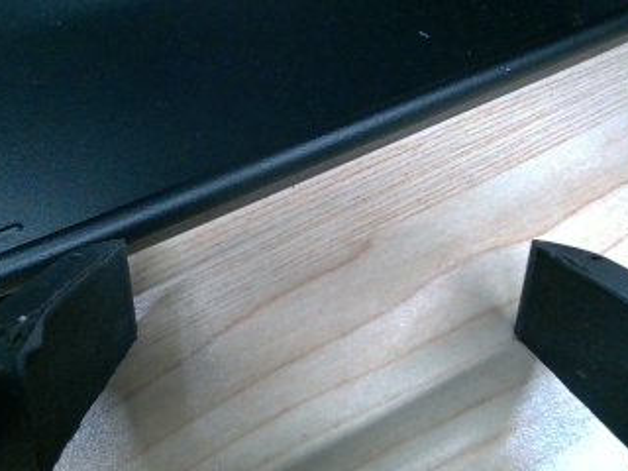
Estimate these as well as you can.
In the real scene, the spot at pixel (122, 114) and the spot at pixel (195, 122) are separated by 0.026 metres, point to point.
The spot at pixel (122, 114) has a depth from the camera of 0.141 metres.
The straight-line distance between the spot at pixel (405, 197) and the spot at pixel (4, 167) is 0.136 metres.
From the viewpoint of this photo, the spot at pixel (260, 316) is 0.135 metres away.
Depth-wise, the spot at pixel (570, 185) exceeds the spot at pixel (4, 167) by 0.028 metres.
